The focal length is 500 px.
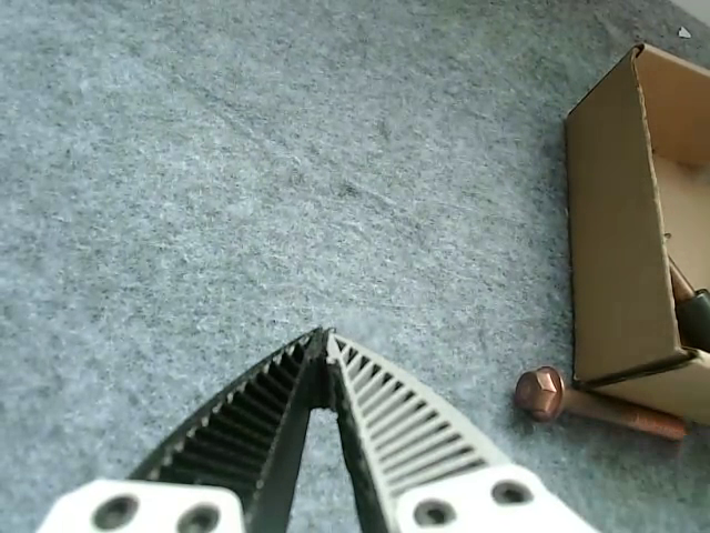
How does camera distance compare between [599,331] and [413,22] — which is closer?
[599,331]

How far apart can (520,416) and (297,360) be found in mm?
106

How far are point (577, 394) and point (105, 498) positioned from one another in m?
0.17

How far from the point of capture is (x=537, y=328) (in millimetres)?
208

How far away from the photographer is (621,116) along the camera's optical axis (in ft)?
0.72

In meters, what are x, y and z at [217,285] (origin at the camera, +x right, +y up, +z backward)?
(-0.048, -0.007, -0.177)

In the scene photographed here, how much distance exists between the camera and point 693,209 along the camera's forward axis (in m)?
0.26

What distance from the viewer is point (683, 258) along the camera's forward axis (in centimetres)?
24.7

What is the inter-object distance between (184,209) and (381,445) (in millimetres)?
129

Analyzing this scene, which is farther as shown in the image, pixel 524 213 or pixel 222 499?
pixel 524 213

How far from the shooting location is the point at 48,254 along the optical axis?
0.17 meters

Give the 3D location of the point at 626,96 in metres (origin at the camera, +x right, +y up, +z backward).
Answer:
(0.119, 0.075, -0.220)

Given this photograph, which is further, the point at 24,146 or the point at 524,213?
the point at 524,213

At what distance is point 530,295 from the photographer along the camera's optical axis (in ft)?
0.70

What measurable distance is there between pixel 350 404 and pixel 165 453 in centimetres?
3.7

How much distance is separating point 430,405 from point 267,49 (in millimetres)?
192

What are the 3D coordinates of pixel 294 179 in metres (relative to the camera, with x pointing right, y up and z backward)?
(-0.025, 0.036, -0.205)

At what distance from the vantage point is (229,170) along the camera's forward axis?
199 millimetres

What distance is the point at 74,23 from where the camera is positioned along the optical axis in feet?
0.68

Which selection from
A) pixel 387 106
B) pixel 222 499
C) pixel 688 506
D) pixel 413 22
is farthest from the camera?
pixel 413 22

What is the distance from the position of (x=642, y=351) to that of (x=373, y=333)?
9.3 centimetres

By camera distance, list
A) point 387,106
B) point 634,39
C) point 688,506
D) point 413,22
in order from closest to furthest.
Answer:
point 688,506 < point 387,106 < point 413,22 < point 634,39

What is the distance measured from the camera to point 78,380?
6.03 inches
